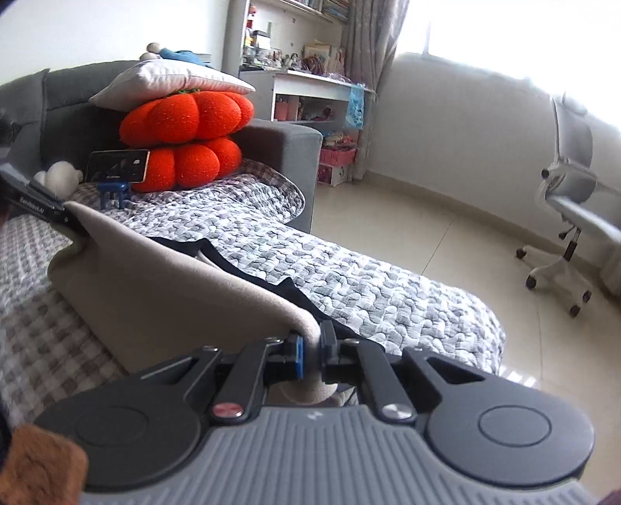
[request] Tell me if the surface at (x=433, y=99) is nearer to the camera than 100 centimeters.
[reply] nope
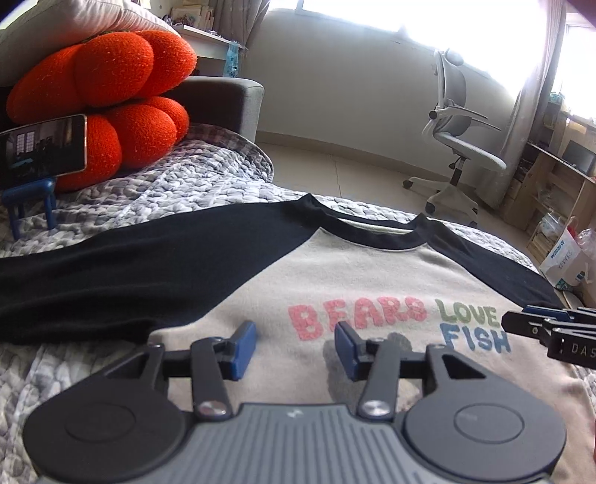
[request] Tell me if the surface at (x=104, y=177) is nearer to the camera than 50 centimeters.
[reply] yep
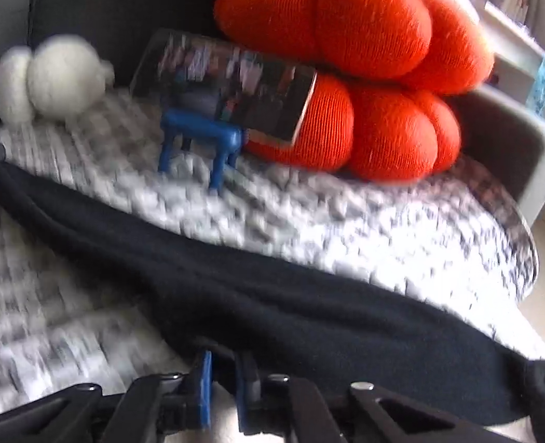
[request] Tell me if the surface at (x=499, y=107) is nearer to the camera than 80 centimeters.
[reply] yep
